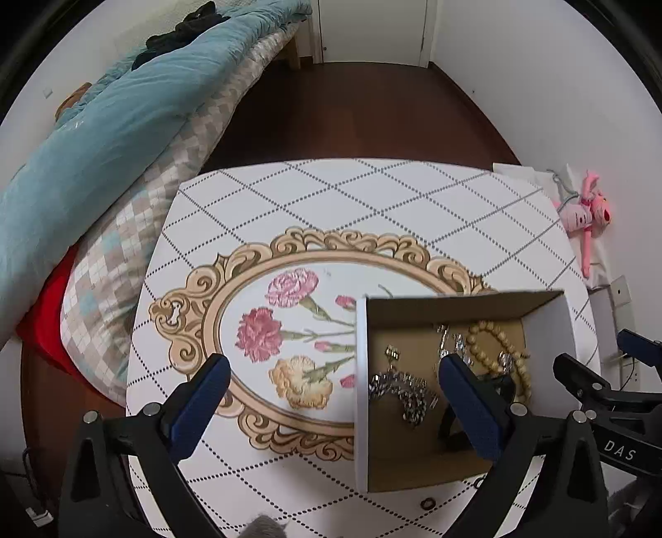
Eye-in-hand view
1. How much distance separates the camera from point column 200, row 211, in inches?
Its depth is about 11.0 inches.
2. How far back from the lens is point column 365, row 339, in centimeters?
Maybe 14.1 centimeters.
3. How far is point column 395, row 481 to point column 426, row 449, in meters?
I get 0.068 meters.
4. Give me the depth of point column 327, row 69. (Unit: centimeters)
Somewhere near 140.6 centimeters.
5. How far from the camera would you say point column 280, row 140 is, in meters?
Its depth is about 1.006 meters.
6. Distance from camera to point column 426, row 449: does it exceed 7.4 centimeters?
yes
